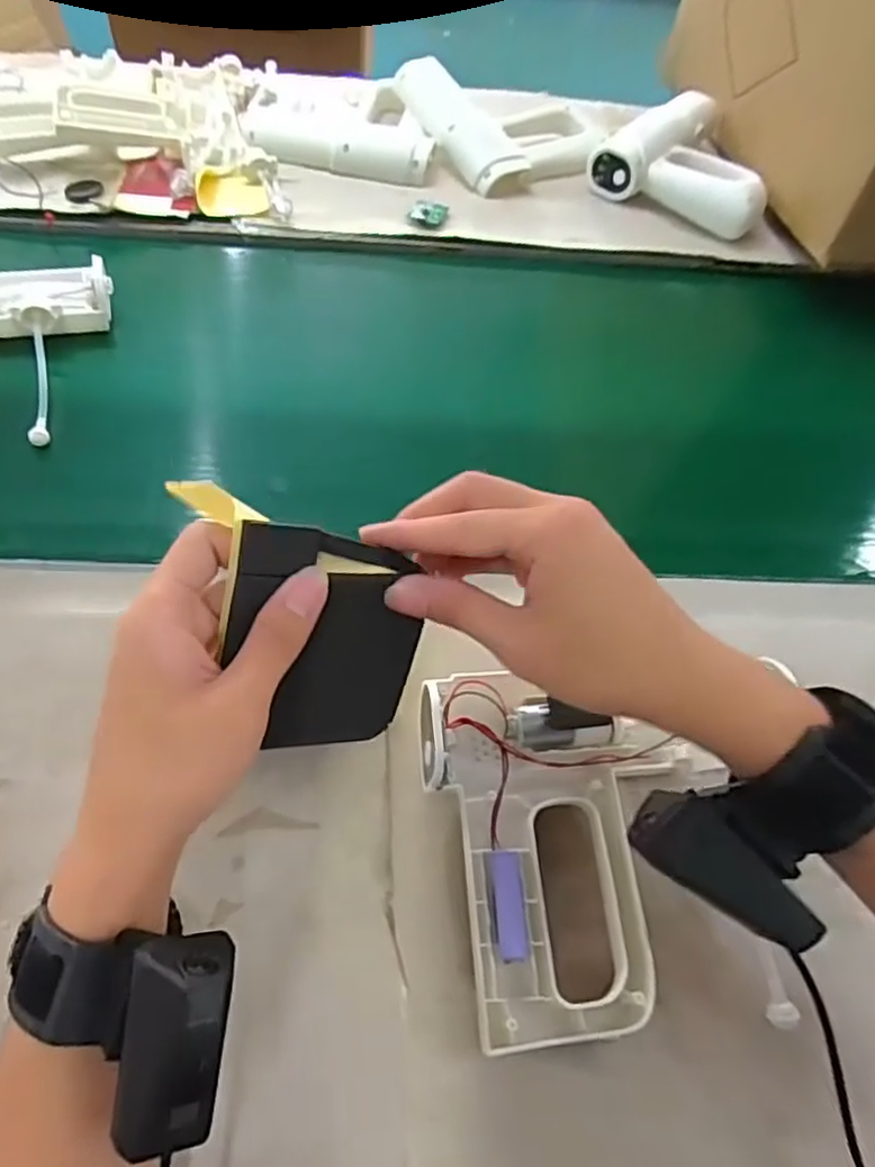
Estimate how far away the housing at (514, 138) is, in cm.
82.2
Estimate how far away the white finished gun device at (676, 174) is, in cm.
79.4
